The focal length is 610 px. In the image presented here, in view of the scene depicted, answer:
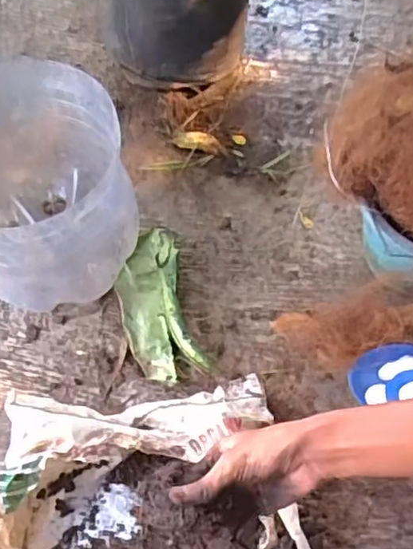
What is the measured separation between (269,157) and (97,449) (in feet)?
1.78

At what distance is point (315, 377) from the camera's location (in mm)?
791

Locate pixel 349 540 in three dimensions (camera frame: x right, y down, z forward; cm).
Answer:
(17.0, 31.6, 69.4)

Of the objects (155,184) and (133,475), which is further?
(155,184)

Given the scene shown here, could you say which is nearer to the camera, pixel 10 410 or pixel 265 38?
pixel 10 410

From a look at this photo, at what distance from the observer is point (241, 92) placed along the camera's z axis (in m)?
1.04

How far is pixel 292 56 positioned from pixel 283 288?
0.44 m

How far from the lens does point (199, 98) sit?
1.02 metres

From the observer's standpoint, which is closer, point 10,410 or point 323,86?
point 10,410

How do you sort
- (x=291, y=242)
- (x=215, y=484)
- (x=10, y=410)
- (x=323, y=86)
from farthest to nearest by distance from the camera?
(x=323, y=86), (x=291, y=242), (x=10, y=410), (x=215, y=484)

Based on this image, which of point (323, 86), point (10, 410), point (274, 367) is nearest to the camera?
point (10, 410)

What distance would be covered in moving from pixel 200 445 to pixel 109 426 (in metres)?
0.11

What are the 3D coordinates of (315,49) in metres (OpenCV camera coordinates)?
(0.183, -0.374, 1.076)

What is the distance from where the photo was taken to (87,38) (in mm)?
1118

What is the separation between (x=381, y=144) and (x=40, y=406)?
488 millimetres

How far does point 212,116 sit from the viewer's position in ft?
3.36

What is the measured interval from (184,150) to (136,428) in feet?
1.56

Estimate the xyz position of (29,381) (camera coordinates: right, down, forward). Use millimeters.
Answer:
(-240, 145, 804)

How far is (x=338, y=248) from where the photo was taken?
89.6cm

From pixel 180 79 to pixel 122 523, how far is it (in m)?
0.67

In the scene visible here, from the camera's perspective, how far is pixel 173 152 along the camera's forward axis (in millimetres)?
992

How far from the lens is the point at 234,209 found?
93.4 cm

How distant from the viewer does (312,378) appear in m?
0.79
